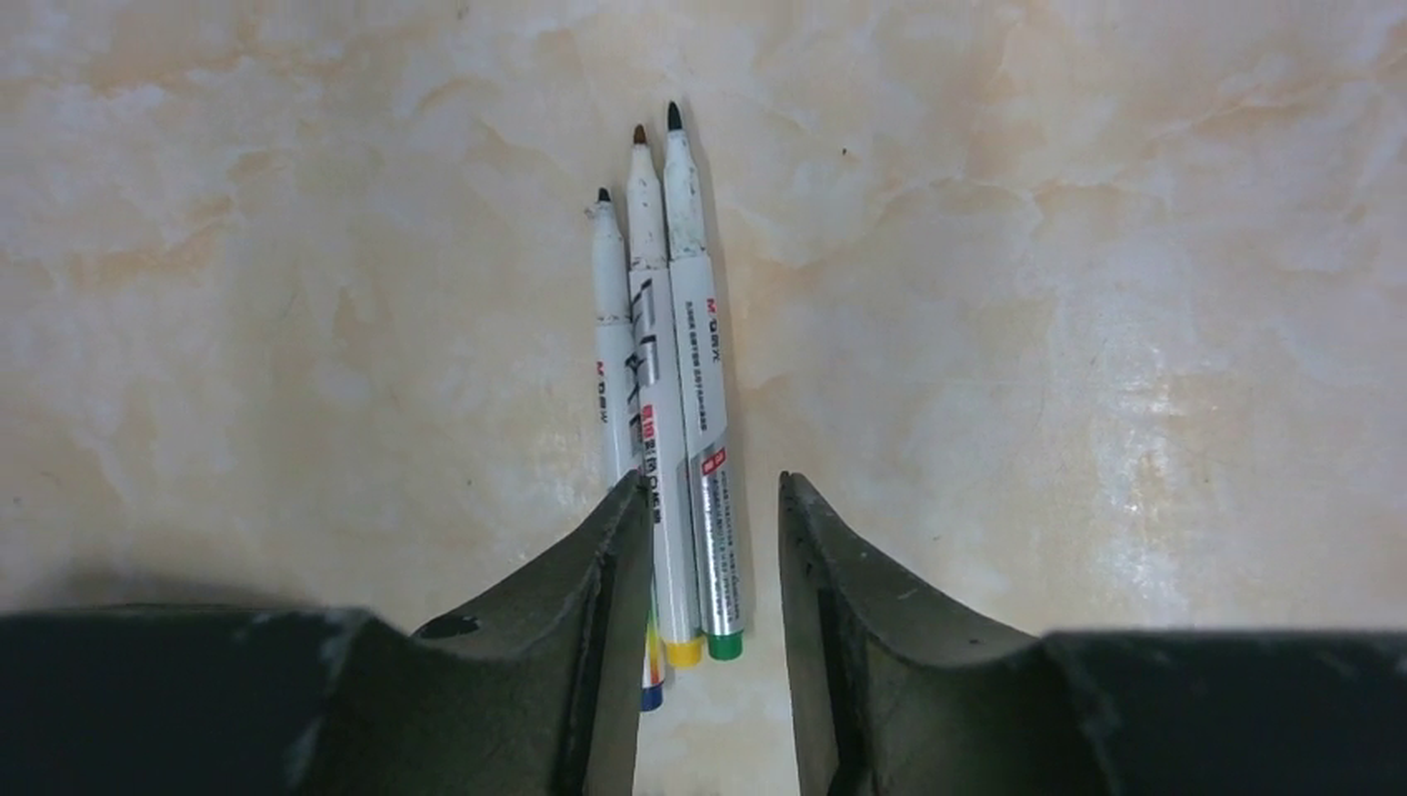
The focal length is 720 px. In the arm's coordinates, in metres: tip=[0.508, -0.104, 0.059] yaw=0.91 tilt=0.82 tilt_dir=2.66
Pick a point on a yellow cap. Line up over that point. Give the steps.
Yellow cap: at (686, 654)
Where the gripper would land: (734, 471)
Offset right in the picture ≈ -0.012 m
Offset up in the picture ≈ -0.048 m
Picture right, in the arm's axes = (cos(yaw), sin(yaw)) = (cos(0.91), sin(0.91)) = (0.614, 0.790)
Picture up, in the arm's axes = (-sin(yaw), cos(yaw)) = (-0.790, 0.614)
Move = offset right × picture right + offset up × picture up = -0.012 × (0.614, 0.790) + (-0.048) × (-0.790, 0.614) = (0.031, -0.039) m
New position = tip + move = (0.508, -0.104) + (0.031, -0.039) = (0.539, -0.143) m
Length of the move = √(0.031² + (-0.039)²) = 0.050 m
Lined up to begin with (within 0.02 m)? 0.050 ≥ 0.02, so no
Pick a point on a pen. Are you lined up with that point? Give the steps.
Pen: at (691, 266)
Where the gripper would land: (734, 471)
Offset right in the picture ≈ -0.010 m
Offset up in the picture ≈ 0.048 m
Picture right, in the arm's axes = (cos(yaw), sin(yaw)) = (cos(0.91), sin(0.91)) = (0.614, 0.790)
Picture up, in the arm's axes = (-sin(yaw), cos(yaw)) = (-0.790, 0.614)
Move = offset right × picture right + offset up × picture up = -0.010 × (0.614, 0.790) + 0.048 × (-0.790, 0.614) = (-0.044, 0.022) m
New position = tip + move = (0.508, -0.104) + (-0.044, 0.022) = (0.464, -0.082) m
Length of the move = √((-0.044)² + 0.022²) = 0.049 m
Lined up (within 0.02 m)? 0.049 ≥ 0.02, so no
